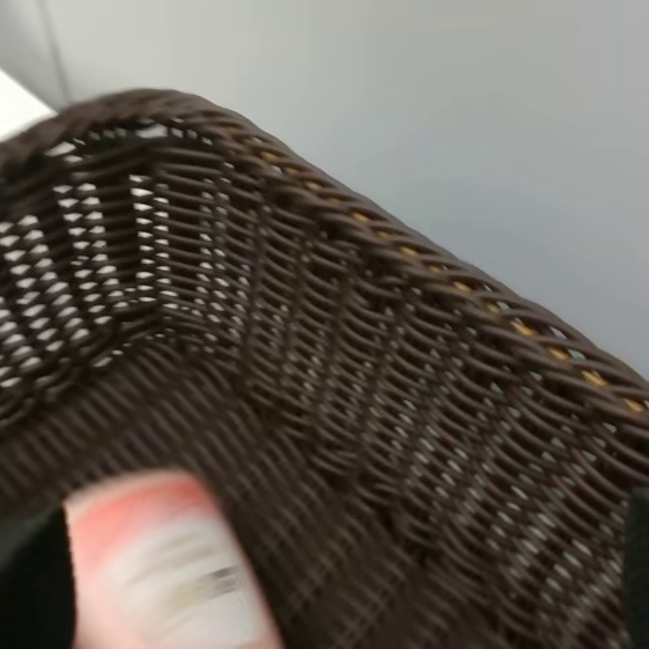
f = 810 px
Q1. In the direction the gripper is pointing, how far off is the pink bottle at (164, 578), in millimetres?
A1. 125 millimetres

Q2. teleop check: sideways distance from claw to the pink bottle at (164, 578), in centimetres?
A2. left 5.7 centimetres

